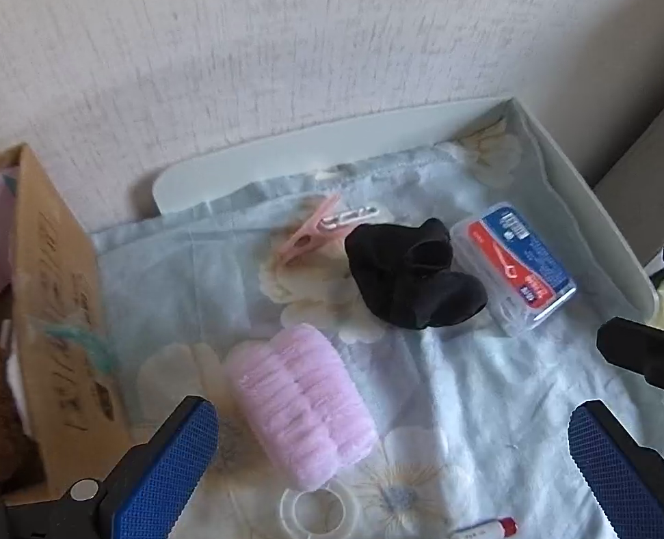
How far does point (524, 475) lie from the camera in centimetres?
19.3

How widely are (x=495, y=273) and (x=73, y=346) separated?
221mm

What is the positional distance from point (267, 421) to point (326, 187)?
6.08 inches

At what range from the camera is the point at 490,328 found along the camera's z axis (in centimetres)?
23.2

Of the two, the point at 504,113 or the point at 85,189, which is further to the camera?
the point at 504,113

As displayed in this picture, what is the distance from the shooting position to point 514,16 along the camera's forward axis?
215 mm

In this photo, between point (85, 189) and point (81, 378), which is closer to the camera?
point (81, 378)

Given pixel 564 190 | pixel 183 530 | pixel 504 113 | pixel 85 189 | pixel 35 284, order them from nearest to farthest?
pixel 35 284 → pixel 183 530 → pixel 85 189 → pixel 564 190 → pixel 504 113

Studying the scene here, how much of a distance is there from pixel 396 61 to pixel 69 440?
0.252 m

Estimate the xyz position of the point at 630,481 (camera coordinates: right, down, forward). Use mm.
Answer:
(60, 44, 62)

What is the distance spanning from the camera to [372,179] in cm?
27.4

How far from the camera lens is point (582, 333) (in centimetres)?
23.4

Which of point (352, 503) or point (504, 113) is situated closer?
point (352, 503)

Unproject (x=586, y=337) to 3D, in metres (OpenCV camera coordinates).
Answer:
(0.162, 0.044, 0.233)

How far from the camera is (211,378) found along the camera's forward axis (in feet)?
0.704

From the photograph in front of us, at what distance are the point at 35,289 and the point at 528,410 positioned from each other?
0.252 metres

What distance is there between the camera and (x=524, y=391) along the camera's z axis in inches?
8.49

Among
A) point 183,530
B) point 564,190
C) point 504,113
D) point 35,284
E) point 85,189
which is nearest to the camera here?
point 35,284

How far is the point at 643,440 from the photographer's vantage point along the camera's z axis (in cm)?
19.9

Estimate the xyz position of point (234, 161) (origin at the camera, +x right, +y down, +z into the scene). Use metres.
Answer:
(-0.061, -0.066, 0.250)

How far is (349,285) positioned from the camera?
242mm

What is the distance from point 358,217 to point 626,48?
11.13 inches

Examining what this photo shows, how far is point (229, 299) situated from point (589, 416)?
0.194 m
